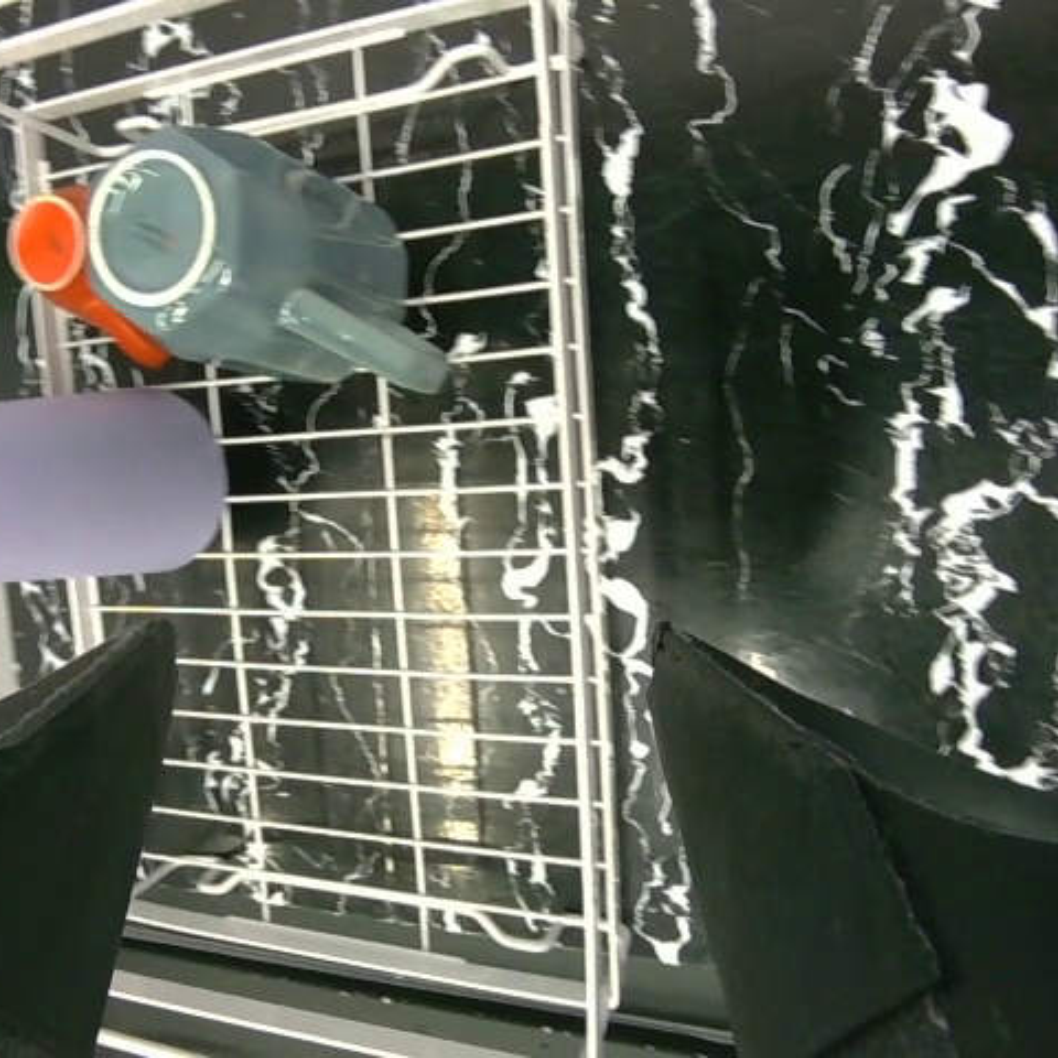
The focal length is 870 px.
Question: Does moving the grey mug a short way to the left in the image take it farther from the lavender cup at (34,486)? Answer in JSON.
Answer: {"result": "no"}

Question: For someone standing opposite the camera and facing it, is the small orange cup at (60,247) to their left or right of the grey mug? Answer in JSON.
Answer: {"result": "right"}

